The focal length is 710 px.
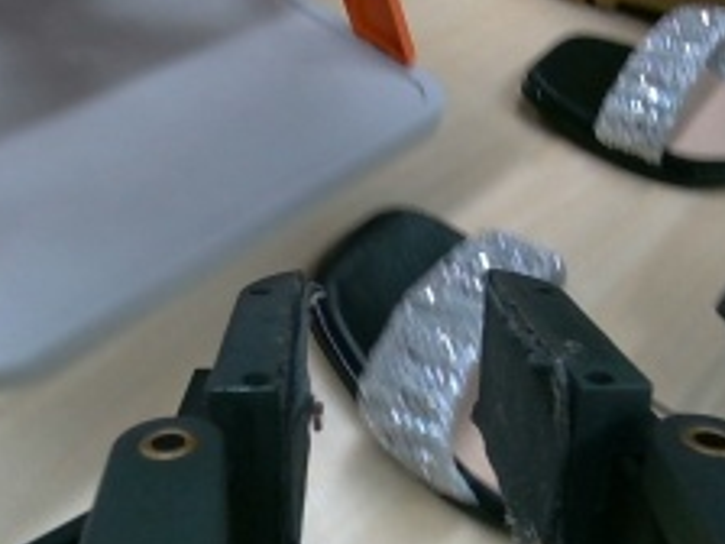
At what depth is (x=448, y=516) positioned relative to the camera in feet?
0.728

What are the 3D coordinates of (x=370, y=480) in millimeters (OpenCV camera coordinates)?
(2, 67, 226)

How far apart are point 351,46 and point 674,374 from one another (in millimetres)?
222

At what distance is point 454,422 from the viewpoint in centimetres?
21.9

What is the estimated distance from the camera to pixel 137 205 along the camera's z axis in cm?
27.6

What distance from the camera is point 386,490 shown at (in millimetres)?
224

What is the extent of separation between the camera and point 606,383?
0.076m

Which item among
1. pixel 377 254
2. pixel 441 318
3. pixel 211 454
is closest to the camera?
pixel 211 454

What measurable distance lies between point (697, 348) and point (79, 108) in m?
0.282

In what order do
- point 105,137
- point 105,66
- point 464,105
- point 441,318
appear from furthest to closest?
point 464,105 → point 105,66 → point 105,137 → point 441,318

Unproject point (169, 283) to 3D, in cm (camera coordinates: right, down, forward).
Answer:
(-7.0, 0.4, 25.3)

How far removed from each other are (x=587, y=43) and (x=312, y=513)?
0.293 metres

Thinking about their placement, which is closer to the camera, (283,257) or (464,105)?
(283,257)

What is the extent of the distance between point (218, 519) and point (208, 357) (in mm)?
190

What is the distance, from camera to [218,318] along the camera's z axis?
257 mm

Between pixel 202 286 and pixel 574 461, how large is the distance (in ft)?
0.673

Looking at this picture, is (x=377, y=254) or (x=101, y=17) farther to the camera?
(x=101, y=17)

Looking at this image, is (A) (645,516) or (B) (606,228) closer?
(A) (645,516)

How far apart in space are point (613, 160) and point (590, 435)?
30.2 cm

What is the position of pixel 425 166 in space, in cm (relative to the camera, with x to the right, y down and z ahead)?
(2.9, -4.9, 32.8)

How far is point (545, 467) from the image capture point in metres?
0.081

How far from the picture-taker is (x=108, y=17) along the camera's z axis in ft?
1.171

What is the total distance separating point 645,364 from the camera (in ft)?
0.897
